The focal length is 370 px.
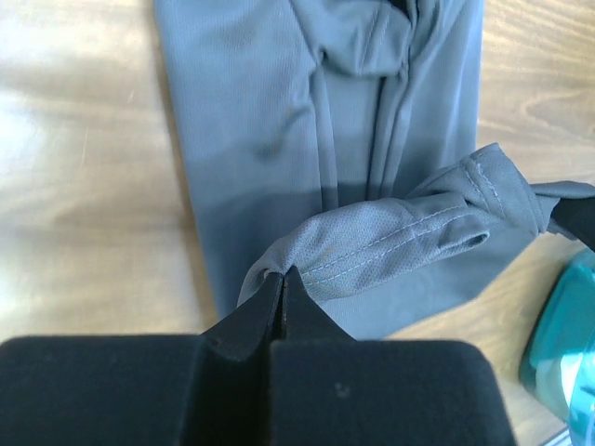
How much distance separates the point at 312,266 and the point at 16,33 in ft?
0.47

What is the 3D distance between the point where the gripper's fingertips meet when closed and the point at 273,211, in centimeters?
5.9

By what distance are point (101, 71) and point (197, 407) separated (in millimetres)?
161

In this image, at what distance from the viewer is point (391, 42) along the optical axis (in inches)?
8.48

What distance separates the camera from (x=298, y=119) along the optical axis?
0.20 m

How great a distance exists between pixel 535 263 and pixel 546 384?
0.466 feet

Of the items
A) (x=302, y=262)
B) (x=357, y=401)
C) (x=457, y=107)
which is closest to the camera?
(x=357, y=401)

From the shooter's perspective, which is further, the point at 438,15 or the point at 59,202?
the point at 438,15

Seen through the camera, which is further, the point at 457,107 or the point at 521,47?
the point at 521,47

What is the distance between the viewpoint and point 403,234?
16.3 cm

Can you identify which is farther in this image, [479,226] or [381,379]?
[479,226]

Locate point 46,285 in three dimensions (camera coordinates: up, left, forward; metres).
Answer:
(-0.026, 0.115, 0.163)

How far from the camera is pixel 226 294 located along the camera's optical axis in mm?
200

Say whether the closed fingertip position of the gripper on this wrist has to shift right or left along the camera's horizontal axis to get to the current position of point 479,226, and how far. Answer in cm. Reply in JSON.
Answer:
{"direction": "right", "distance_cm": 9.1}

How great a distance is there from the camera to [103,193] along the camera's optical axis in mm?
165

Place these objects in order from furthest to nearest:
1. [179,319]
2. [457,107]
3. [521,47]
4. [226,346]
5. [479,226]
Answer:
1. [521,47]
2. [457,107]
3. [179,319]
4. [479,226]
5. [226,346]

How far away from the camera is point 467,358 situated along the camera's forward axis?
0.03 m

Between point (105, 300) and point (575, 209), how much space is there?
0.26 m

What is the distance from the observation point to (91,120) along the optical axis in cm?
15.5

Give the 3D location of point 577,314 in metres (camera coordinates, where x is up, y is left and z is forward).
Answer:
(-0.093, -0.298, 0.386)

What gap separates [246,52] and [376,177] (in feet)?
0.36

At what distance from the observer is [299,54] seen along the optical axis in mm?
189

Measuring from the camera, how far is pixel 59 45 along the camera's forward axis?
143 mm

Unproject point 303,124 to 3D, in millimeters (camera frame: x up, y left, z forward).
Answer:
(56, -2, 199)

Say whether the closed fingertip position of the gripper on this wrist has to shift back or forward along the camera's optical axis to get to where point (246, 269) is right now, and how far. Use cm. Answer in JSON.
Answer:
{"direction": "forward", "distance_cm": 5.1}

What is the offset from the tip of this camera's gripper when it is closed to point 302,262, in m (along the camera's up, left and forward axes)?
(0.005, -0.007, -0.002)

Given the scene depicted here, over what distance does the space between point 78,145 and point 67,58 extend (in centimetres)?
3.5
